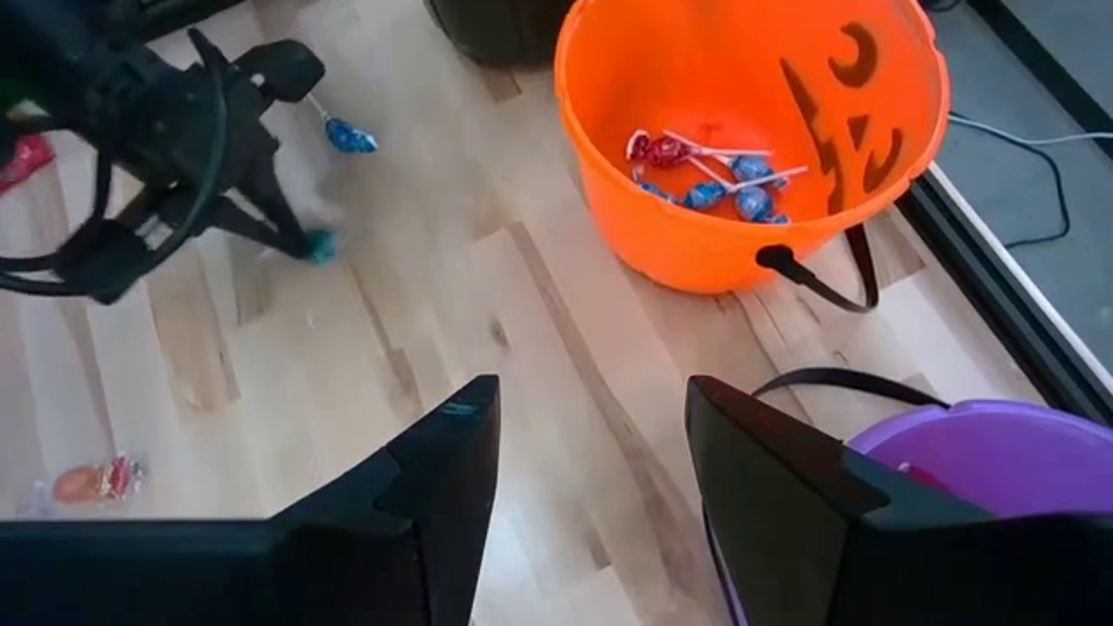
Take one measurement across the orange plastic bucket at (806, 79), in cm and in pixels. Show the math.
Actual span ≈ 15.6 cm
Edge pixels: (574, 146), (938, 146)
Span in pixels = 938 - 574 = 364 px
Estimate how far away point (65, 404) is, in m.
0.378
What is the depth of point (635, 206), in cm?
25.4
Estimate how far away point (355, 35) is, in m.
0.456
